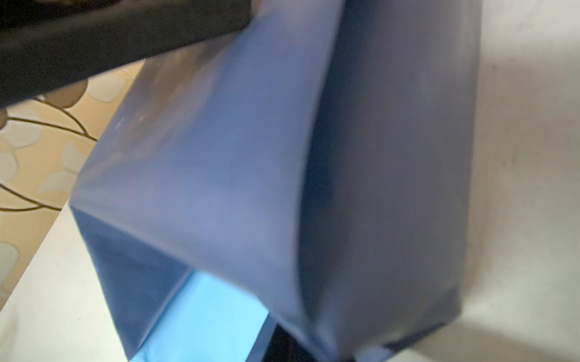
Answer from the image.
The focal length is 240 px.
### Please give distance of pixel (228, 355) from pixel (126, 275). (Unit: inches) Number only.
2.6

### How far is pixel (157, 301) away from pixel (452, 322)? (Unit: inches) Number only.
6.1

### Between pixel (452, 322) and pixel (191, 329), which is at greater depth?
pixel (191, 329)

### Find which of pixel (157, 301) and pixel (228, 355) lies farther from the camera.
pixel (157, 301)

